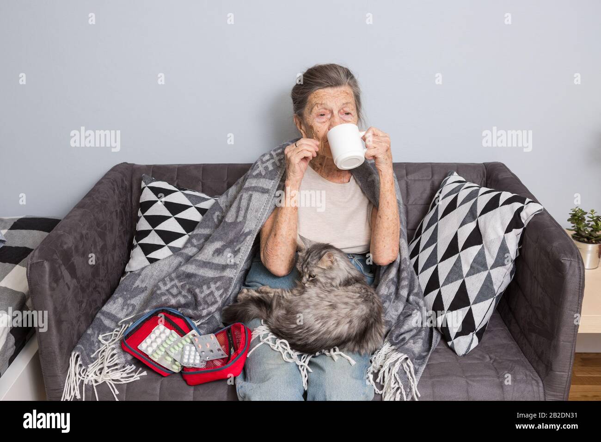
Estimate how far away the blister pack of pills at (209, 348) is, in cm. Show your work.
Endpoints: (191, 339), (227, 356)
Physical size ≈ 13.1 cm
Apparent size = √((227 - 191)² + (356 - 339)²) = 40 px
Focal length ≈ 490 px
Distance from the camera = focal length · physical size / apparent size = 490 · 13.1 / 40 = 160.5 cm
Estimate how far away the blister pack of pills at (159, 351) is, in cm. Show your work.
Endpoints: (144, 339), (181, 368)
Physical size ≈ 15.4 cm
Apparent size = √((181 - 144)² + (368 - 339)²) = 47 px
Distance from the camera = focal length · physical size / apparent size = 490 · 15.4 / 47 = 160.6 cm
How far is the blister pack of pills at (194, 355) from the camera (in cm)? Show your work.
Endpoints: (179, 361), (205, 361)
Physical size ≈ 8.2 cm
Apparent size = 205 - 179 = 26 px
Distance from the camera = focal length · physical size / apparent size = 490 · 8.2 / 26 = 154.5 cm
